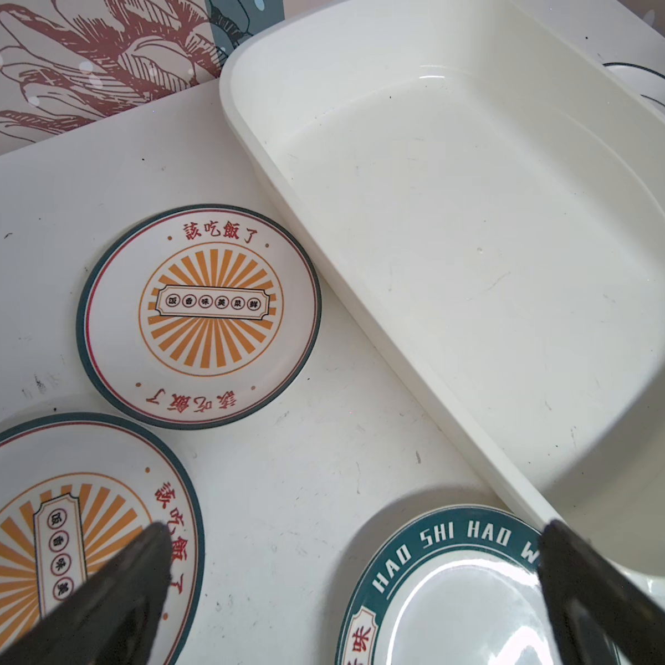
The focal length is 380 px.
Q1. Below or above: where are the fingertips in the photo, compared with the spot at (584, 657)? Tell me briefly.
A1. The fingertips appear above the spot at (584, 657) in the photo.

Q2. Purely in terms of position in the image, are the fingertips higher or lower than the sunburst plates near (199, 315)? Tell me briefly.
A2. In the image, the fingertips appear lower than the sunburst plates near (199, 315).

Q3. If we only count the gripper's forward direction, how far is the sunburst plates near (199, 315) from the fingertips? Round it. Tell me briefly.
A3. The sunburst plates are 0.21 meters ahead.

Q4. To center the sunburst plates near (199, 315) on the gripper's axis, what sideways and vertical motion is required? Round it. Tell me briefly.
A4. Move the gripper 0.12 meters left and 0.04 meters down.

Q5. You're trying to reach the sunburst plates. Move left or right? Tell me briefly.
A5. Left for the sunburst plates.

